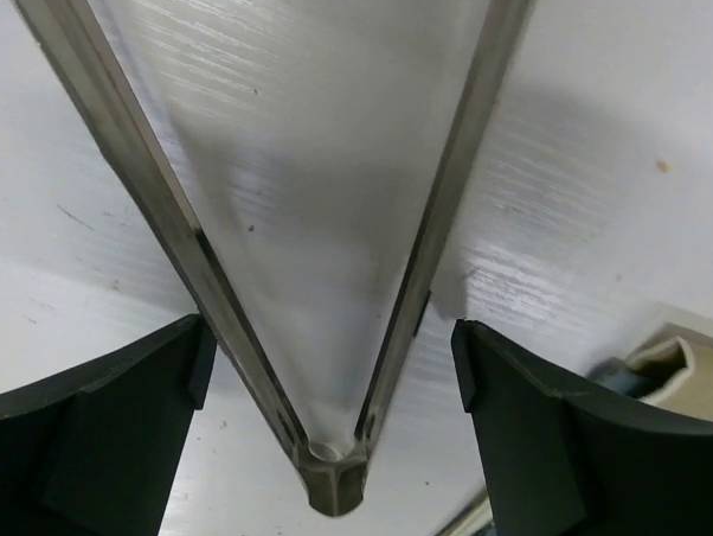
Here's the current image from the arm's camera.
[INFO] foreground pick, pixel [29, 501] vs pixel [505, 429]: pixel [29, 501]
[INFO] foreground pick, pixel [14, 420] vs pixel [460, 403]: pixel [14, 420]
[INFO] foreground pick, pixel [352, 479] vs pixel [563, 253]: pixel [563, 253]
